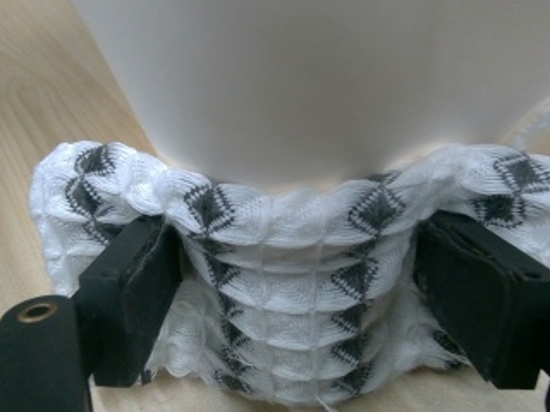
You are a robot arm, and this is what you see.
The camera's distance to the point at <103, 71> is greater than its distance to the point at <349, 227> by 0.136 m.
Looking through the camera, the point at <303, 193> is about 0.073 m away.
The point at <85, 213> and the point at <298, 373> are 0.062 m apart.
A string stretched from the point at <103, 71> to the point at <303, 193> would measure 0.184 m.
